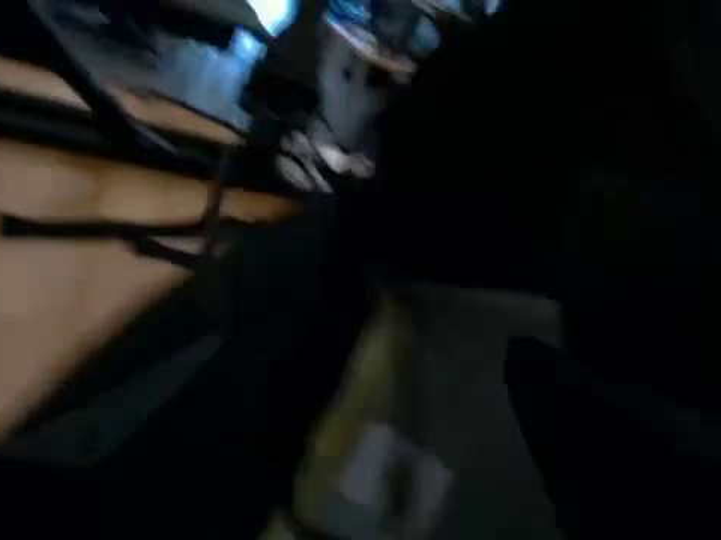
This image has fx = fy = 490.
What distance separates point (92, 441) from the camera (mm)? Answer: Approximately 58 mm.
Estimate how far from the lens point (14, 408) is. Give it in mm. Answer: Approximately 257 mm.
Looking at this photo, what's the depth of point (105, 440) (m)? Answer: Approximately 0.058 m.
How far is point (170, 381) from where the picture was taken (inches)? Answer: Approximately 3.0 in.
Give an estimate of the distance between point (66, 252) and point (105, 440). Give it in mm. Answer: Approximately 362 mm.
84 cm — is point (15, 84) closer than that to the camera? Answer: Yes.
